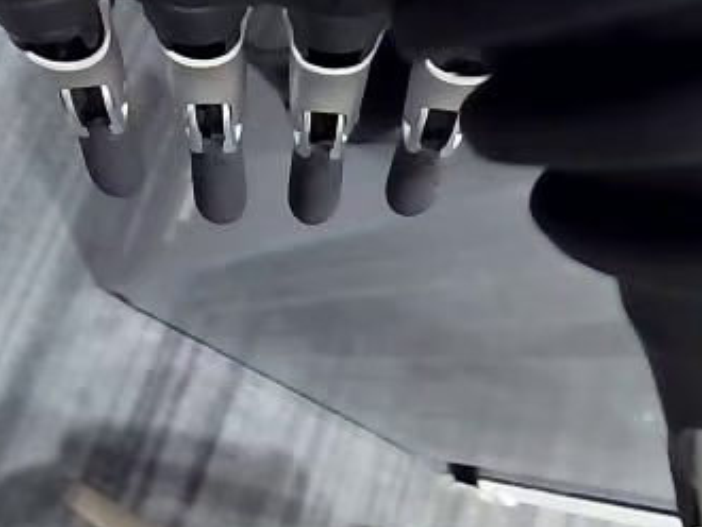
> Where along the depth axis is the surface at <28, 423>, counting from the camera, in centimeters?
Looking through the camera, the surface at <28, 423> is about 58.8 centimeters away.
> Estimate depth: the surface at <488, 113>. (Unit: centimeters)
From the lens, the surface at <488, 113> is about 7.3 centimeters away.
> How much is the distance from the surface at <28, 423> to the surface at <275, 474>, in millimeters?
The distance of the surface at <28, 423> from the surface at <275, 474> is about 284 millimeters.
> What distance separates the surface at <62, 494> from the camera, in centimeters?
From where the picture was taken, the surface at <62, 494> is about 59.9 centimeters away.
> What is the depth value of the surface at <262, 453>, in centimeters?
The range from the camera to the surface at <262, 453> is 74.0 centimeters.
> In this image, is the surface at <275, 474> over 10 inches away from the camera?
Yes
